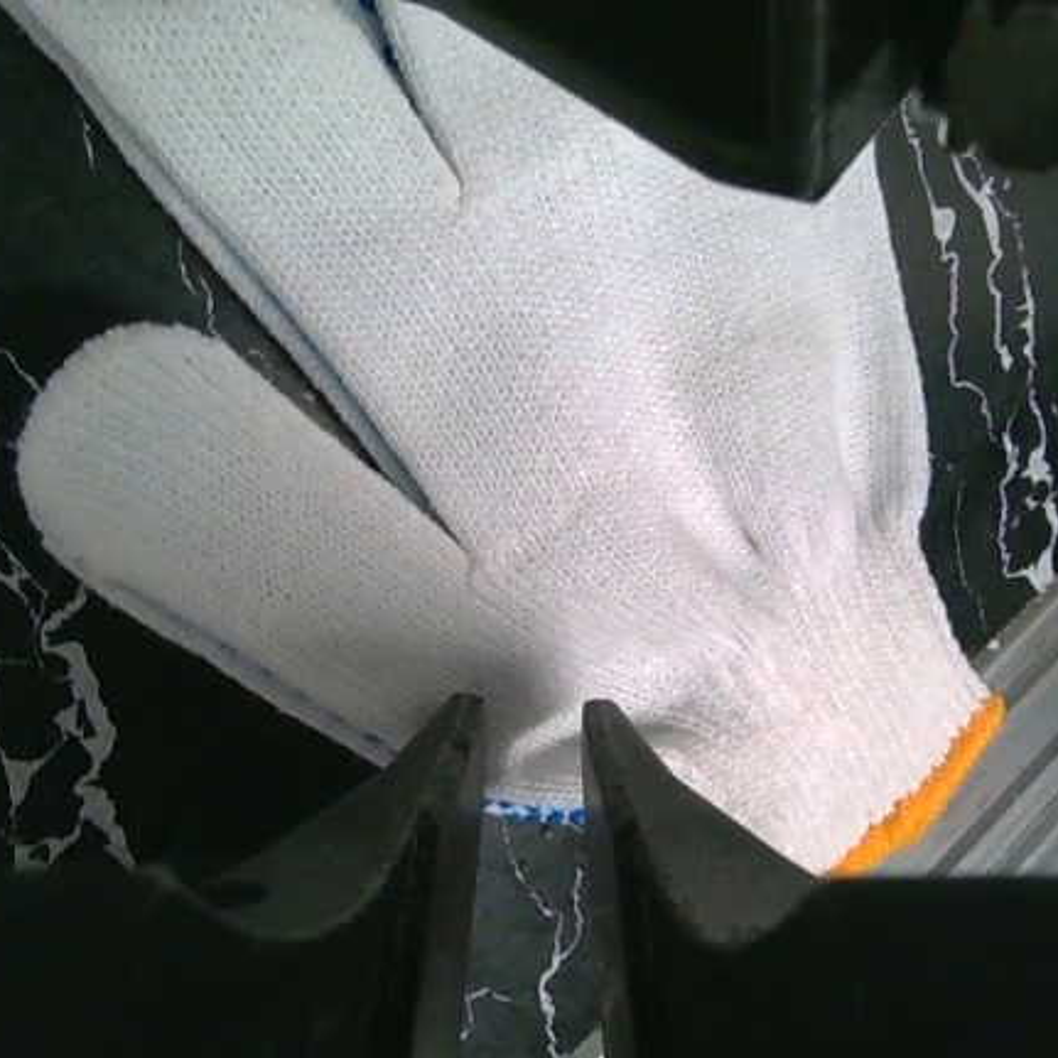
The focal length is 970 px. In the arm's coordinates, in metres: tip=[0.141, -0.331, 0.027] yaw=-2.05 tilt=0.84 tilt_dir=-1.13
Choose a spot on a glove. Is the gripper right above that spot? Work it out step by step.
Glove: pixel (629, 374)
Spot straight below the gripper: (530, 717)
Error right in the picture: about 0.019 m
Error up in the picture: about 0.052 m
Picture right, in the arm's axes = (cos(yaw), sin(yaw)) = (cos(-2.05), sin(-2.05)) = (-0.461, -0.887)
Picture up, in the arm's axes = (-sin(yaw), cos(yaw)) = (0.887, -0.461)
Move = error right * picture right + error up * picture up = 0.019 * (-0.461, -0.887) + 0.052 * (0.887, -0.461) = (0.037, -0.041) m
Target = tip + move = (0.141, -0.331) + (0.037, -0.041) = (0.178, -0.372) m
Distance to move = sqrt(0.037^2 + (-0.041)^2) = 0.055 m
Lined up (within 0.02 m)? 0.055 >= 0.02, so no
